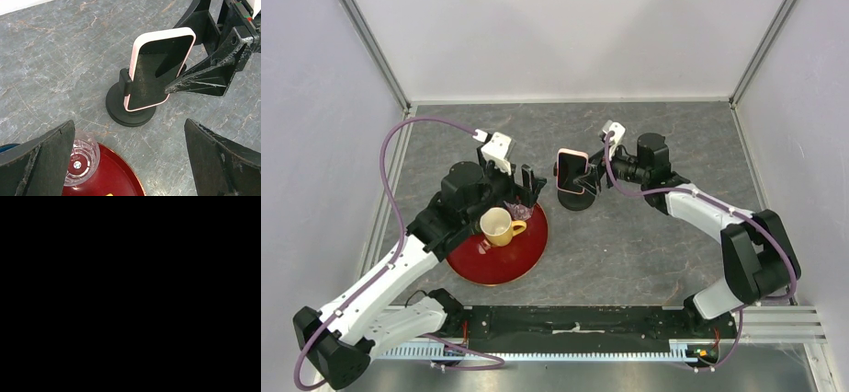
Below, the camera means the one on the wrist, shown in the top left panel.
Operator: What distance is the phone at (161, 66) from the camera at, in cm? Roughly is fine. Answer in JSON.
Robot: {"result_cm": 26}
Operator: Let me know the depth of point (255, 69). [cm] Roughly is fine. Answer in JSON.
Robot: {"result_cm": 55}
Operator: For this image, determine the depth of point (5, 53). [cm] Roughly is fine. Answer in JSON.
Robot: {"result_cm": 47}
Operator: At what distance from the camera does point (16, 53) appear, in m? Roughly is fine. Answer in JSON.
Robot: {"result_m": 0.47}
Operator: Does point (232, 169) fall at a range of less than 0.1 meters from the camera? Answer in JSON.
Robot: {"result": true}
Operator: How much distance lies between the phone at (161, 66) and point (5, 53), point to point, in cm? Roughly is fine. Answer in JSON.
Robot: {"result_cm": 40}
